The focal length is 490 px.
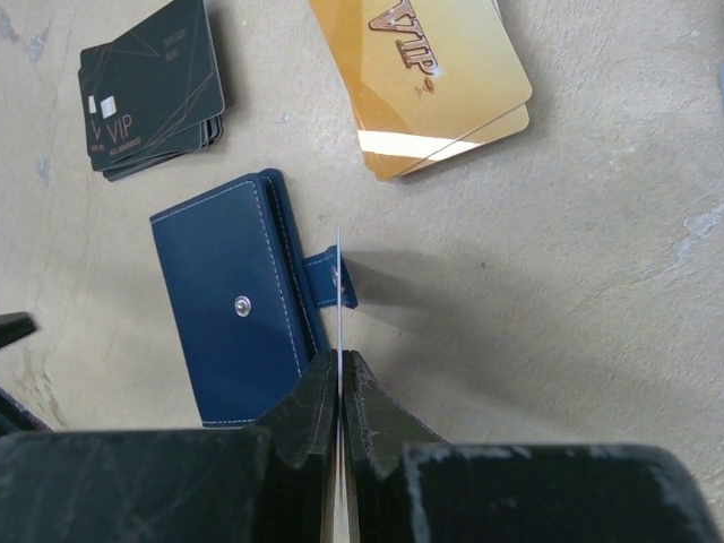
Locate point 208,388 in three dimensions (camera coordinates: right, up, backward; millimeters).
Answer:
(-71, -54, -225)

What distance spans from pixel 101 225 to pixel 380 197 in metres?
0.18

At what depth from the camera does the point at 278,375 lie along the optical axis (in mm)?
202

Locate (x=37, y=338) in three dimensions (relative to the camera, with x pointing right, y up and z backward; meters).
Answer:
(-0.224, -0.046, -0.329)

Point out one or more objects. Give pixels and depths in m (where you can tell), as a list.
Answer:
- held card [338,289]
- mottled beige table [560,328]: 0.161 m

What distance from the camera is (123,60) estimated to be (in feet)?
0.75

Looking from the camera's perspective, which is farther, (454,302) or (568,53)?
(454,302)

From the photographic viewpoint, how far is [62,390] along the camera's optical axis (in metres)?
0.32

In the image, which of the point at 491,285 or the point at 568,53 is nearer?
the point at 568,53

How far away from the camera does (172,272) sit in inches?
9.03

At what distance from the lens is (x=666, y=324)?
0.481 ft

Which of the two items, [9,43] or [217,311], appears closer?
[217,311]

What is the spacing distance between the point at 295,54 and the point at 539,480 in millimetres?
197

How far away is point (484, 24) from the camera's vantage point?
149 mm

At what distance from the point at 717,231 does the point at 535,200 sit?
0.05 meters

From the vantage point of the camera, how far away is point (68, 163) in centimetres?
28.3

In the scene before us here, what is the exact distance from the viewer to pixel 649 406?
0.498 feet

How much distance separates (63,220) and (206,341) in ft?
0.48
